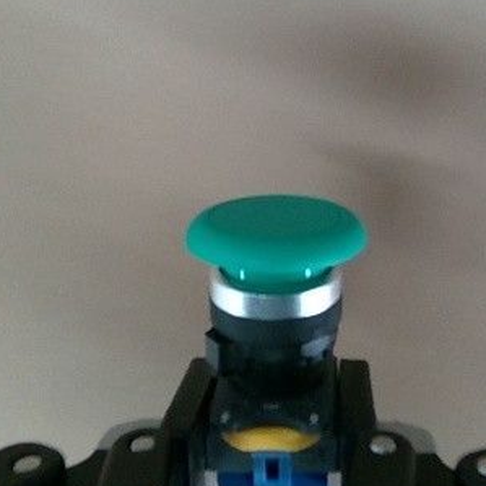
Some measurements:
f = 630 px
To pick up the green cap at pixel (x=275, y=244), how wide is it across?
Best guess: 1.5 inches.
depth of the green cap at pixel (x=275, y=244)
Looks like 5.2 inches.
